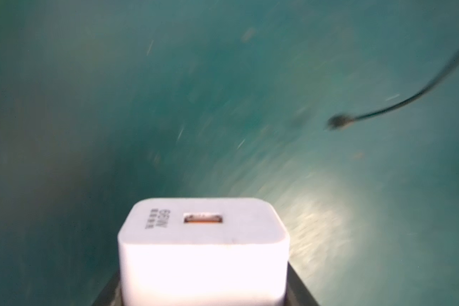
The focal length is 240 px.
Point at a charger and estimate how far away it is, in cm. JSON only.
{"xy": [202, 252], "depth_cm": 6.2}
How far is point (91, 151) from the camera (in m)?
0.188
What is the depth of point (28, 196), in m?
0.175
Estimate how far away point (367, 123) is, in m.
0.218
